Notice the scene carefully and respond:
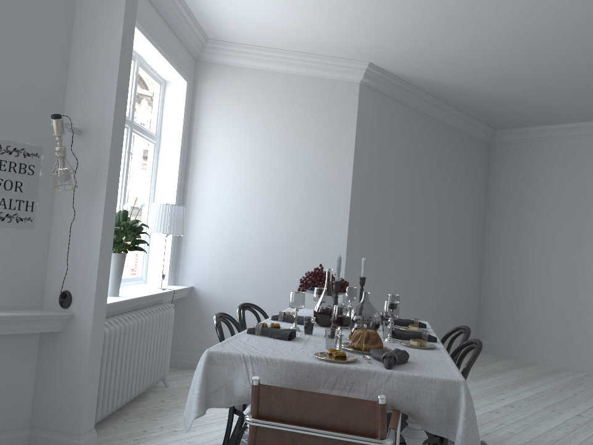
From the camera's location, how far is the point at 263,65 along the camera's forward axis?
5.73m

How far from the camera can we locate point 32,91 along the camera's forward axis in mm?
2992

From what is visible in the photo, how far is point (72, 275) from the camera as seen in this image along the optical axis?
9.97ft

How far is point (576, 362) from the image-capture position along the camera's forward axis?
7.30 metres

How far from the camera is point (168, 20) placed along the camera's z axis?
4.72m

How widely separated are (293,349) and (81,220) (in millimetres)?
1454

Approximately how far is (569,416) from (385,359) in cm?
363

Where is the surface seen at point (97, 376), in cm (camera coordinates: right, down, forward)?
(-113, 87, 309)

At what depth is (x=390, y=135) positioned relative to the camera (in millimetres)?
6402

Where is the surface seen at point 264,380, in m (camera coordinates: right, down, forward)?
(-0.13, 0.63, 2.18)

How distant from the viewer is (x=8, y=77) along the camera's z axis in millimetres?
2901

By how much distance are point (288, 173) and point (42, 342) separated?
3.25 metres

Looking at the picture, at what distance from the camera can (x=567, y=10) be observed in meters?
4.30

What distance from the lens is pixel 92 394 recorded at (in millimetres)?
3050

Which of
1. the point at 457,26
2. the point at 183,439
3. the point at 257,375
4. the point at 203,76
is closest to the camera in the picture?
the point at 257,375

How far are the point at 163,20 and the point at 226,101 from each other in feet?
3.91

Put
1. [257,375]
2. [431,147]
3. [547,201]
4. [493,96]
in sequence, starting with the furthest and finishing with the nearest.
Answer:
1. [547,201]
2. [431,147]
3. [493,96]
4. [257,375]

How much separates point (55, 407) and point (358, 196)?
12.5 feet

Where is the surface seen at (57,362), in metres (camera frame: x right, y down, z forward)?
(-1.32, 0.77, 3.02)

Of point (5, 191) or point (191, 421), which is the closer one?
point (191, 421)

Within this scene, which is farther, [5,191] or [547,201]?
[547,201]

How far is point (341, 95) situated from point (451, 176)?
2453 millimetres
